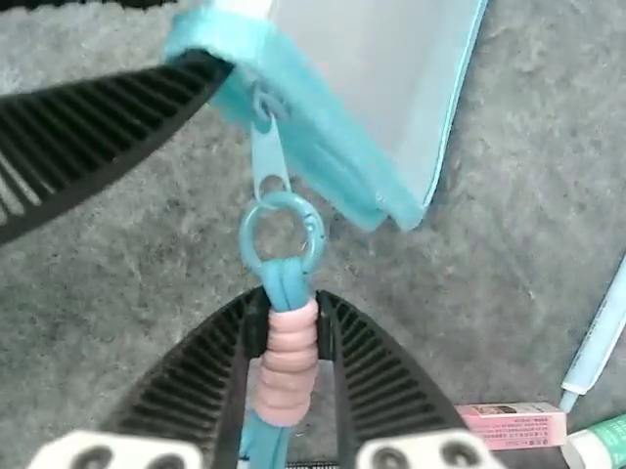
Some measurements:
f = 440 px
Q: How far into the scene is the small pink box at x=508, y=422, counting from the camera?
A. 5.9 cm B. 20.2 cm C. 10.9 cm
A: B.
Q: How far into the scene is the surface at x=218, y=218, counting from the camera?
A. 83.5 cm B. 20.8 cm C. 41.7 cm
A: B.
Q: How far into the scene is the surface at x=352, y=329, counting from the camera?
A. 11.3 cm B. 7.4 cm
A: A.
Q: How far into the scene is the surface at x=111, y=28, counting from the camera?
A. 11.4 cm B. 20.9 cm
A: B.
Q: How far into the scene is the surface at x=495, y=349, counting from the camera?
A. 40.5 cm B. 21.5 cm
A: B.
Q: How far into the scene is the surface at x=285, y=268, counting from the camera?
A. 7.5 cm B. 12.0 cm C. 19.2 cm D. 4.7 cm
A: B.
